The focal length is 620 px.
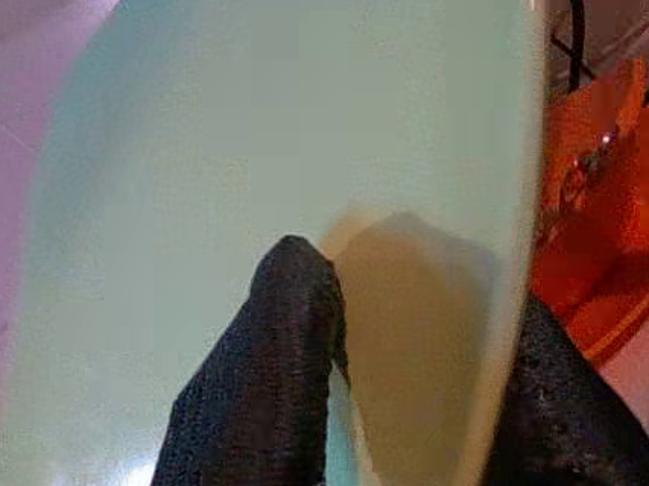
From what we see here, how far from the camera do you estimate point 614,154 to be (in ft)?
0.87

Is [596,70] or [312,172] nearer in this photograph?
[312,172]

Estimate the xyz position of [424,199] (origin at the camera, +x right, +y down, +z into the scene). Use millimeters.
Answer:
(16, -7, 95)

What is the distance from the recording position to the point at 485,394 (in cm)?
6.8

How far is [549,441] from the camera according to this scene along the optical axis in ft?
0.20

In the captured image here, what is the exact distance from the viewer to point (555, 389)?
65 mm

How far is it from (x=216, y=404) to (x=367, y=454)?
1.28 inches

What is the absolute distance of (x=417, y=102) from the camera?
10.0cm

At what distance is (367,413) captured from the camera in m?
0.09

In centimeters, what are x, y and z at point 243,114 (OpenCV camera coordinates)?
(-2.0, -3.2, 15.2)

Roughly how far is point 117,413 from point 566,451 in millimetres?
140

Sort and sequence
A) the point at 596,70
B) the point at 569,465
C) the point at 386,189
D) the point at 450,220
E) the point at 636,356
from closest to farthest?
the point at 569,465, the point at 450,220, the point at 386,189, the point at 636,356, the point at 596,70

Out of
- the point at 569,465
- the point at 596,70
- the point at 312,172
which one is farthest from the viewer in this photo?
the point at 596,70

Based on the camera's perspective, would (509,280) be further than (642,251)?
No

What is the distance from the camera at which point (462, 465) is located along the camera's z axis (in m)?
0.07

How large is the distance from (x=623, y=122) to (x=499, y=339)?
0.778 ft

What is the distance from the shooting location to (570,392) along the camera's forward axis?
0.213ft

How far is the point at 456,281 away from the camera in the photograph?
79 mm

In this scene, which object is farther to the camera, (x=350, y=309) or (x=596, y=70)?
(x=596, y=70)

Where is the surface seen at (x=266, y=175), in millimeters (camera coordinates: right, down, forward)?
(-13, -15, 139)

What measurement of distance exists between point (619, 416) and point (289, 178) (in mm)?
86

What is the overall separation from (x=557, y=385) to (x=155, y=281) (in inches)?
4.96
